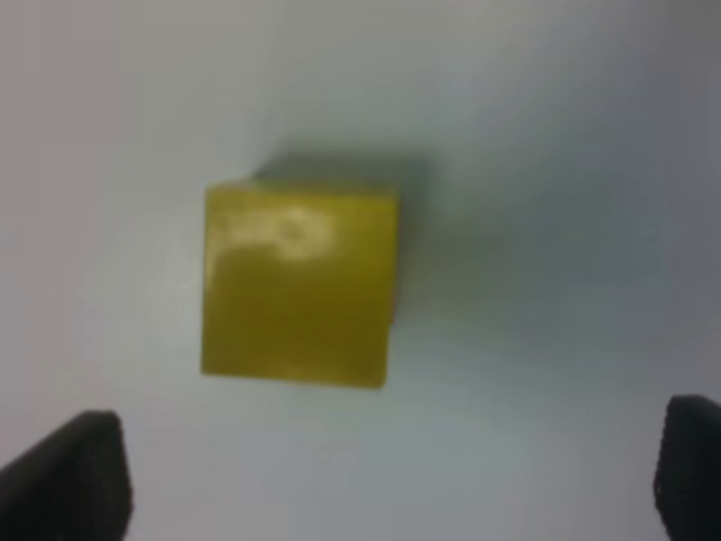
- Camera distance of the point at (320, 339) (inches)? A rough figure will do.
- Approximately 5 in.
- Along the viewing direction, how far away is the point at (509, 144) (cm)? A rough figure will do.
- I'd say 17 cm.
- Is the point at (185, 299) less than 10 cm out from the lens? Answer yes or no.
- no
